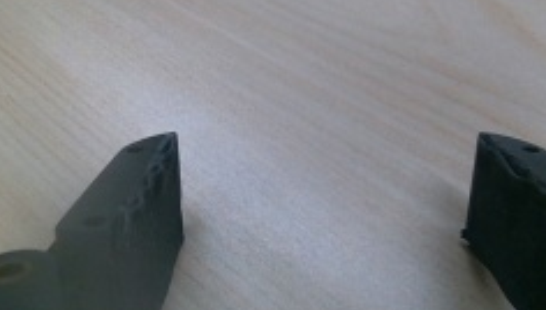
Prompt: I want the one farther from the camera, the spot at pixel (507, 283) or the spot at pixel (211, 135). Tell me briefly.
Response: Farther: the spot at pixel (211, 135)

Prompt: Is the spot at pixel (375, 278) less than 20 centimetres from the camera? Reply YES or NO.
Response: YES

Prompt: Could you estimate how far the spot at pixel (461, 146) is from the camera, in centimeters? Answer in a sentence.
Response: That's 11.7 centimetres.

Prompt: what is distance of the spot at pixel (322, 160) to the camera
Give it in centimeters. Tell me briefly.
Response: 11.6 centimetres from the camera.

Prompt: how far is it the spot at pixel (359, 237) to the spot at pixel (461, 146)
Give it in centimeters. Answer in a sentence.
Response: I'd say 3.4 centimetres.

